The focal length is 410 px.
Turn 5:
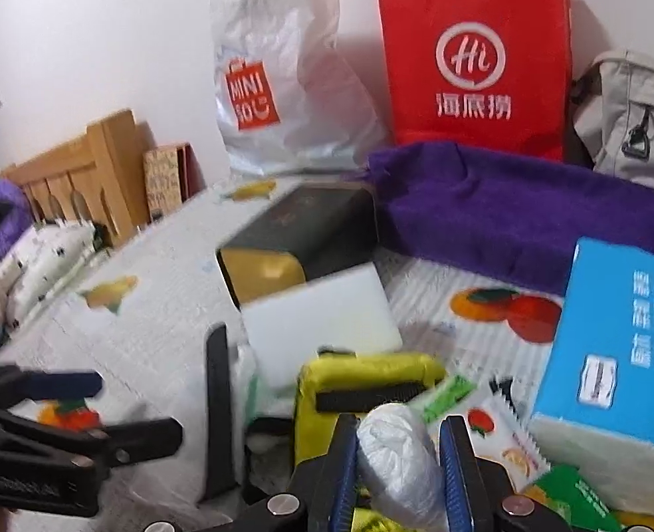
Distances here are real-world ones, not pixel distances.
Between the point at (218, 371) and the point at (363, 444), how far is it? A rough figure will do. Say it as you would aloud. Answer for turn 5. seven inches
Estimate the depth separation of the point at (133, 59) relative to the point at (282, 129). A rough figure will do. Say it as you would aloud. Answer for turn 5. fourteen inches
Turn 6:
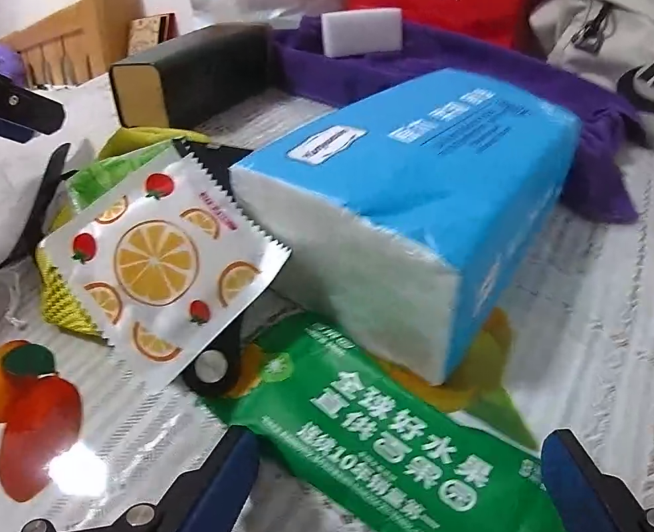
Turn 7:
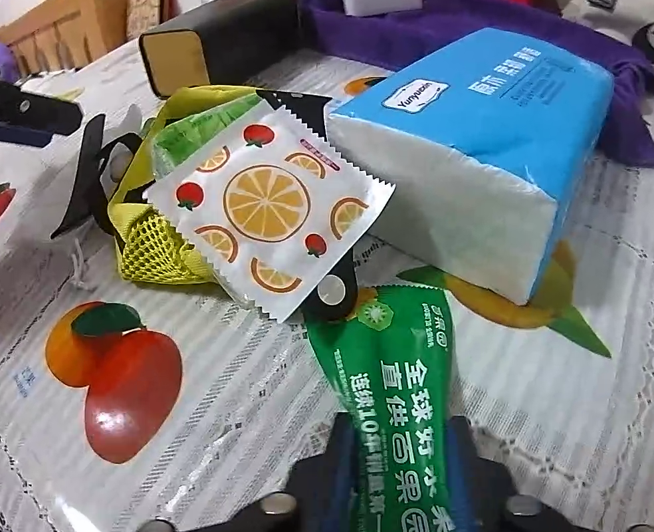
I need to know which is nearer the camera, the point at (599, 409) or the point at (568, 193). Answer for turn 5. the point at (599, 409)
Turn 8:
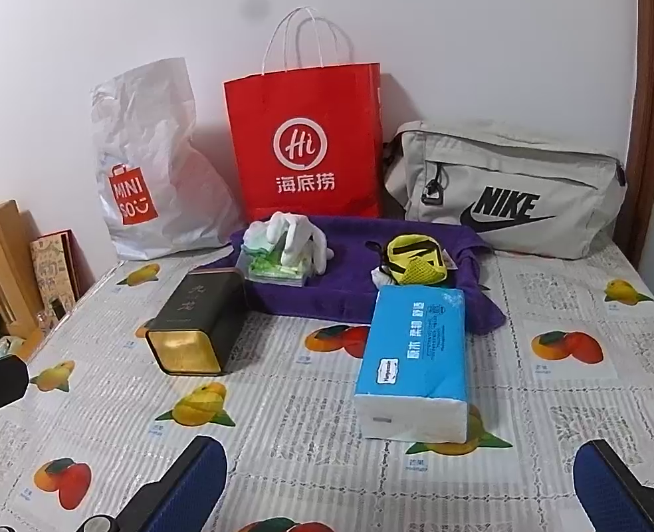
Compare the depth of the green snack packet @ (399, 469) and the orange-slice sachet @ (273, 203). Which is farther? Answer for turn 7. the orange-slice sachet
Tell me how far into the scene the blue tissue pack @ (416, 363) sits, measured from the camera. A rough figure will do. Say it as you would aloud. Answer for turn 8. twelve inches
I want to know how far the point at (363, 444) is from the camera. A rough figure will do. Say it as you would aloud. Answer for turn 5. four inches
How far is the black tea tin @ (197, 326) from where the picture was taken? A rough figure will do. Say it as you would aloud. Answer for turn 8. sixteen inches
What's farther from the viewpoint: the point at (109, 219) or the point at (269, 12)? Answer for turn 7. the point at (269, 12)
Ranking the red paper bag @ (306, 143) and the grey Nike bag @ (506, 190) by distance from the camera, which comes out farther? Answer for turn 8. the red paper bag
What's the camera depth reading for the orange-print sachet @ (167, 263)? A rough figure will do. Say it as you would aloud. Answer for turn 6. five inches
